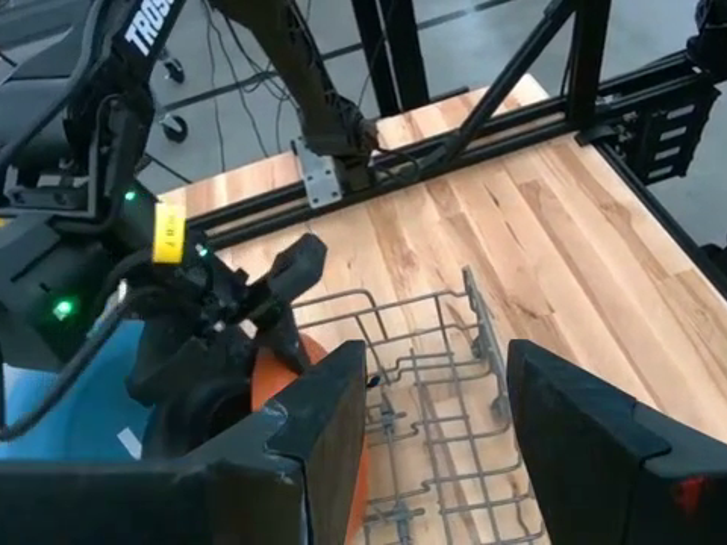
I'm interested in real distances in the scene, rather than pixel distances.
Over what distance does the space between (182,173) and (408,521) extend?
2.15 metres

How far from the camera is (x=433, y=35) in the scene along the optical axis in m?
2.57

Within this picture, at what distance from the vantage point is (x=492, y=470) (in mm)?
498

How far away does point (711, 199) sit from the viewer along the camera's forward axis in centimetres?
154.2

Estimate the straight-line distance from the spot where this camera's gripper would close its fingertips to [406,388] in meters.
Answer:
0.48

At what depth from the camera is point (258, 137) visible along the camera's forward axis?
7.564 ft

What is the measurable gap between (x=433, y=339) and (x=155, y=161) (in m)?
2.11

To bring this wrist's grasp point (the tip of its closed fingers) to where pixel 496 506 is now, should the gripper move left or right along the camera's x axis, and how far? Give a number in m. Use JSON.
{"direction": "right", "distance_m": 0.114}

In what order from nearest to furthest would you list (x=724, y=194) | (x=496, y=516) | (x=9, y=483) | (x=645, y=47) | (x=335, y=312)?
(x=9, y=483)
(x=496, y=516)
(x=335, y=312)
(x=724, y=194)
(x=645, y=47)

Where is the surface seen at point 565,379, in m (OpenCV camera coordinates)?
(0.035, 0.018, 0.082)

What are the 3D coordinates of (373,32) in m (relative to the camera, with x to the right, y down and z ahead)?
(0.027, -0.607, 1.242)

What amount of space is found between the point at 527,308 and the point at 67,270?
488mm

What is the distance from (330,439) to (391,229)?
26.43 inches

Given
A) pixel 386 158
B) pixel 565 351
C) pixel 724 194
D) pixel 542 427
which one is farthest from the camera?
pixel 724 194

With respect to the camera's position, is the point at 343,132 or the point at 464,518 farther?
the point at 343,132

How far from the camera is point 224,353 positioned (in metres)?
0.36

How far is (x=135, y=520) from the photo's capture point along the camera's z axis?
0.120ft

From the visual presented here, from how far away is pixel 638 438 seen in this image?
0.06 m

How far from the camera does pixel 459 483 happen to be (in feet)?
1.64

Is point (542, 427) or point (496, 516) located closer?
point (542, 427)

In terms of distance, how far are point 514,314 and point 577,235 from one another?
15.2cm

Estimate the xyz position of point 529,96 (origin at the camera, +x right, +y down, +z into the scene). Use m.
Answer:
(0.290, -0.308, 0.836)

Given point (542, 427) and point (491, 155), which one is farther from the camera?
point (491, 155)

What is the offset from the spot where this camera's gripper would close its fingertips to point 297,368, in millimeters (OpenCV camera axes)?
(-69, 55, 280)

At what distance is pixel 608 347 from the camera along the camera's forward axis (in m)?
0.55

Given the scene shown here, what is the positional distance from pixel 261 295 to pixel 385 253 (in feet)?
1.19

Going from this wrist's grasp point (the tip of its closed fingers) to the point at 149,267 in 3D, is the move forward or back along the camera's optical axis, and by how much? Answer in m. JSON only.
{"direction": "forward", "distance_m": 0.214}
